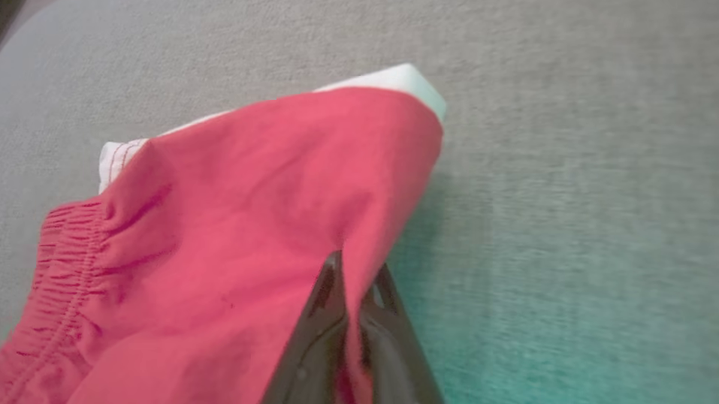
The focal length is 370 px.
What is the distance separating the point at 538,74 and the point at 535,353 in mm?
90

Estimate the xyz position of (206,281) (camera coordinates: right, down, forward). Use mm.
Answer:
(-54, 28, 126)

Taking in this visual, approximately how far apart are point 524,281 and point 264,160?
0.086m

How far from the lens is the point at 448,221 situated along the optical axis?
0.121 meters

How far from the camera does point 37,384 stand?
129 mm

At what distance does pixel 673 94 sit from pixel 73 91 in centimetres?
33.8

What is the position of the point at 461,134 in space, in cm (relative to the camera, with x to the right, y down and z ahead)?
(3.5, -2.3, 13.1)

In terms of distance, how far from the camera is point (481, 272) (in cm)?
11.1

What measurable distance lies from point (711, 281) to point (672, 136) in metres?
0.042

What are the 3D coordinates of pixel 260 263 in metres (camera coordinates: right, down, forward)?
(-0.033, 0.020, 0.120)

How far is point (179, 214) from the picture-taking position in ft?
0.453

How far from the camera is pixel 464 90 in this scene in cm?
13.7

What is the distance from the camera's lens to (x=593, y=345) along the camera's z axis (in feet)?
0.312

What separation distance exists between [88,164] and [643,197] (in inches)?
10.43

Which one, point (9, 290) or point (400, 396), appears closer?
point (400, 396)

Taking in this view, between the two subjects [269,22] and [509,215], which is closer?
[509,215]

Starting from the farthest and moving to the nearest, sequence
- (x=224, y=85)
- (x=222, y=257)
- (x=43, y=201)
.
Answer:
(x=43, y=201)
(x=224, y=85)
(x=222, y=257)

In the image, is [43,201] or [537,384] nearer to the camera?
[537,384]

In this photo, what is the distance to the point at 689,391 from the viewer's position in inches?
3.34

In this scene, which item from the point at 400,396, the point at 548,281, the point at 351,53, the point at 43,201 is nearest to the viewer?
the point at 400,396

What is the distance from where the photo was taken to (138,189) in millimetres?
135

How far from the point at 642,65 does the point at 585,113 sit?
0.91 inches

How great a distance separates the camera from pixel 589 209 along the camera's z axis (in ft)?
0.353
